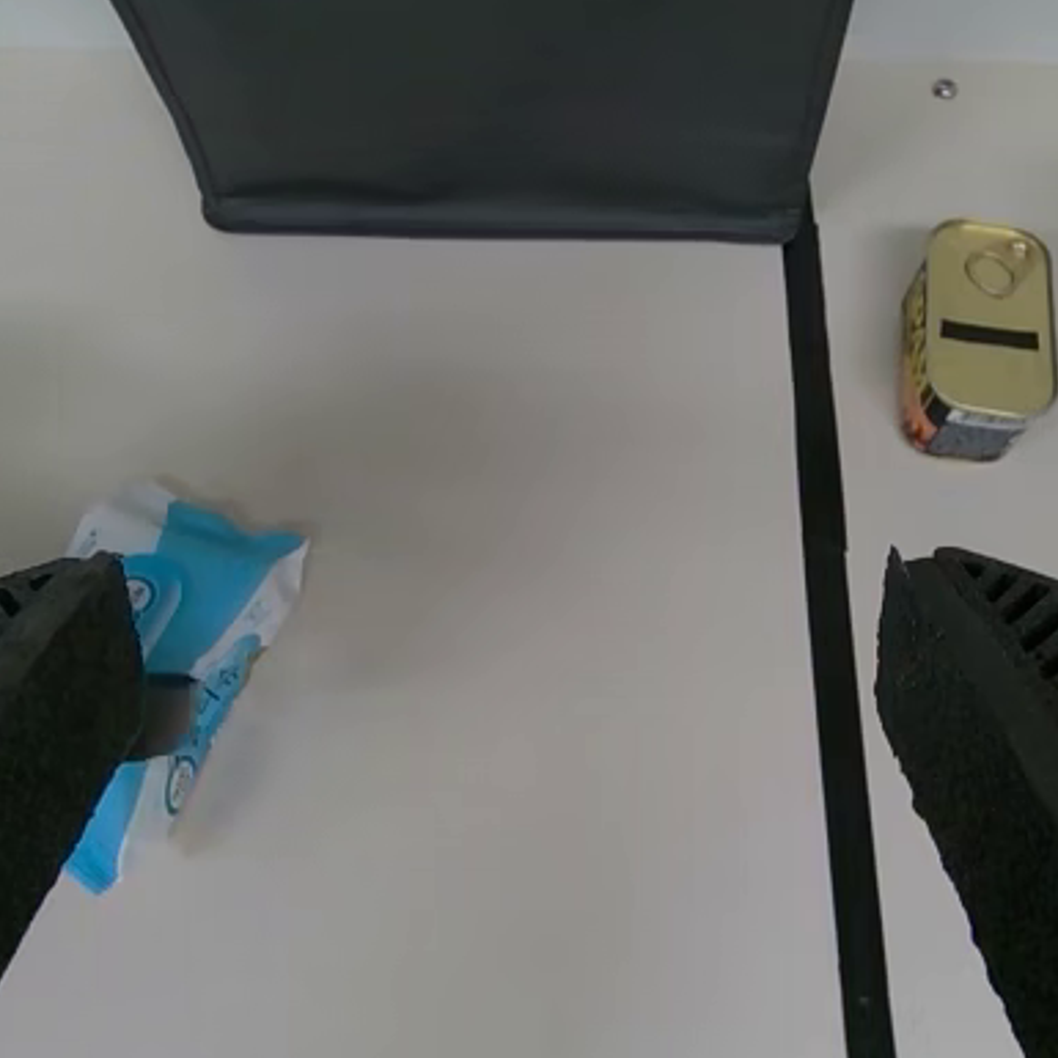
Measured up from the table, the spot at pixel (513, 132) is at 6.4 cm.
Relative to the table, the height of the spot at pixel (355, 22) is 12.2 cm.
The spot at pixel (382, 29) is 11.9 cm above the table.
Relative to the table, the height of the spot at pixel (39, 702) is 33.9 cm.
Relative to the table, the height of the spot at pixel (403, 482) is 0.0 cm.
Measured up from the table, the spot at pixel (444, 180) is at 3.3 cm.
